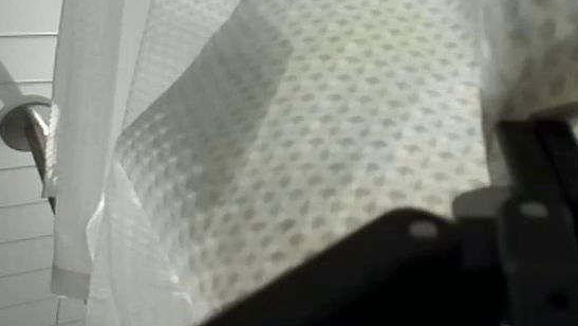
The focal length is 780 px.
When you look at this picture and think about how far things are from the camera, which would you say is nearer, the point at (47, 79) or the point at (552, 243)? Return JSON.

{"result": "point at (552, 243)"}

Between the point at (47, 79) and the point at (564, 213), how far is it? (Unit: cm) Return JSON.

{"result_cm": 102.6}

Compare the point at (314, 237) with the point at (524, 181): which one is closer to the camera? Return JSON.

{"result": "point at (524, 181)"}

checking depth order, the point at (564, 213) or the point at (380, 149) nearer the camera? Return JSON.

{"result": "point at (564, 213)"}

